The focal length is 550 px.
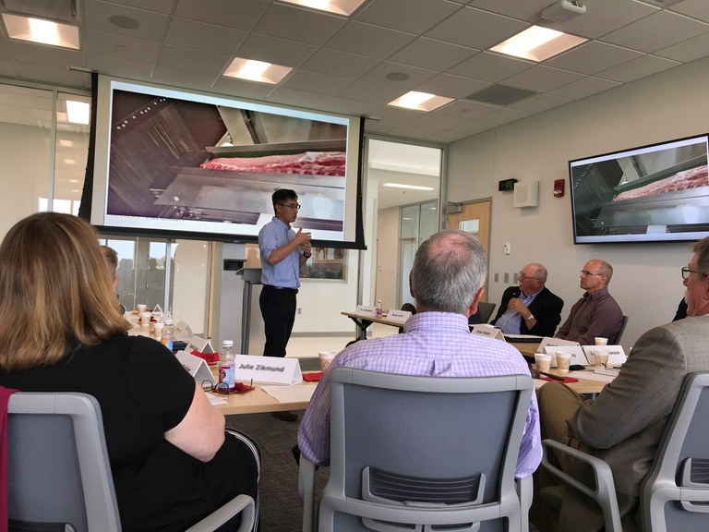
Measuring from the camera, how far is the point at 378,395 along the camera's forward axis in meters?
1.10

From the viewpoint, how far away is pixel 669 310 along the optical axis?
193 inches

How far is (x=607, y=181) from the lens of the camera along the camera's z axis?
5.43m

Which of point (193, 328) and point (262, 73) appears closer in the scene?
point (262, 73)

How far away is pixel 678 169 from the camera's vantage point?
4762 mm

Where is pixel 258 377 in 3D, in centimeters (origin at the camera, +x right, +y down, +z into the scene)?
(-37, 43, 209)

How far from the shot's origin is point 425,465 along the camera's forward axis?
1.14m

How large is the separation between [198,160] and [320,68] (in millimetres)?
1917

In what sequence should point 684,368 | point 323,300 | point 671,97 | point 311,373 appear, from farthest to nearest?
point 323,300, point 671,97, point 311,373, point 684,368

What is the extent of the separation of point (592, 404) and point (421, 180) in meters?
7.81

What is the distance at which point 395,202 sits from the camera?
10516mm

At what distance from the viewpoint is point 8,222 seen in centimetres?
611

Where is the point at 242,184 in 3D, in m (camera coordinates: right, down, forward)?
(-1.35, -0.98, 6.55)

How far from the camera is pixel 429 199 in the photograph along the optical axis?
9.37m

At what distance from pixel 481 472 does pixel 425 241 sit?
0.61 meters

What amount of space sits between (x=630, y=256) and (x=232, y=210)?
4.35 meters

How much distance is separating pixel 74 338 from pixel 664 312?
16.8ft

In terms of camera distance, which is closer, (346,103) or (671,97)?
(671,97)

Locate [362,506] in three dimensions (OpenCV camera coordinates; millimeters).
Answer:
(17, 519, 1179)

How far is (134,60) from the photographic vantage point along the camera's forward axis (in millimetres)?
5340

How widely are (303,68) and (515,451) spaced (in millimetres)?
4914

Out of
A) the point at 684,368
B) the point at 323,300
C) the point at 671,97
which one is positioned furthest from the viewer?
the point at 323,300

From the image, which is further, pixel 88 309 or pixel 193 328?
pixel 193 328
